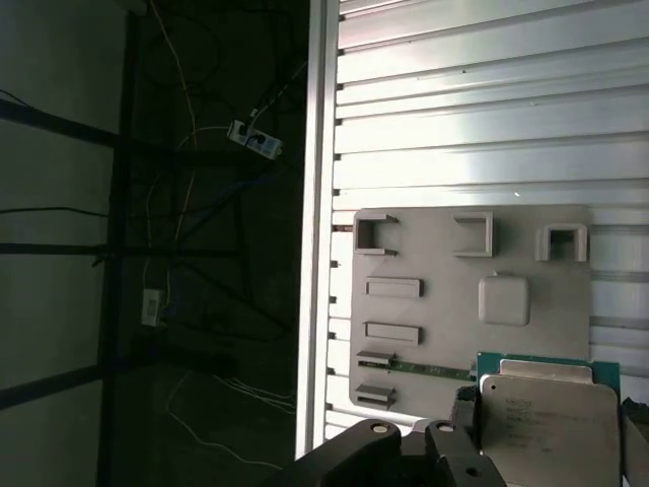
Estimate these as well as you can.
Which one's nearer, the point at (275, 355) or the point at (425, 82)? the point at (425, 82)
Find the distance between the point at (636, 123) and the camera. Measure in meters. roughly 0.29 m
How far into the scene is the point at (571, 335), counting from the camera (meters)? roughly 0.30 m
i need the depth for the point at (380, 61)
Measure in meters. roughly 0.36 m
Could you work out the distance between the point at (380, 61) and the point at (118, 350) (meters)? roughly 1.49 m
